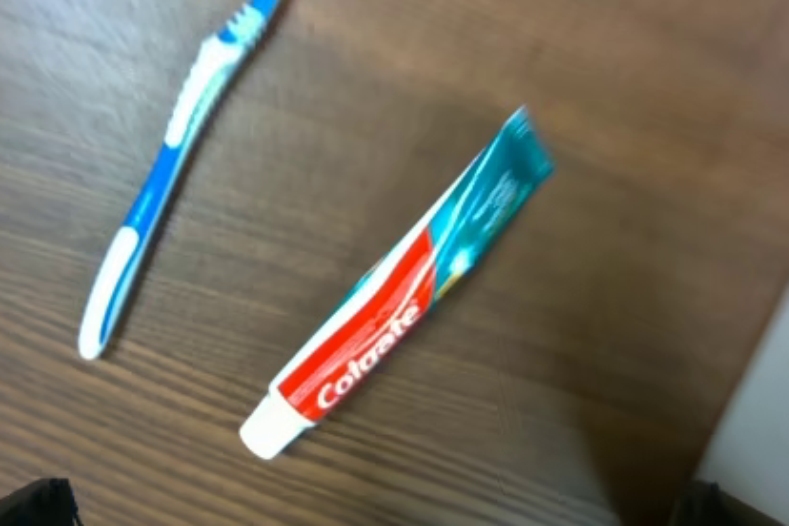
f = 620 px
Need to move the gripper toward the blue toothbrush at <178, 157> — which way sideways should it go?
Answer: Left.
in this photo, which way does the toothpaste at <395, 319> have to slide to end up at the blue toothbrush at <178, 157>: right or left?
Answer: Left.
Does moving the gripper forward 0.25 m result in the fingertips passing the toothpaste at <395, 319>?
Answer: Yes.
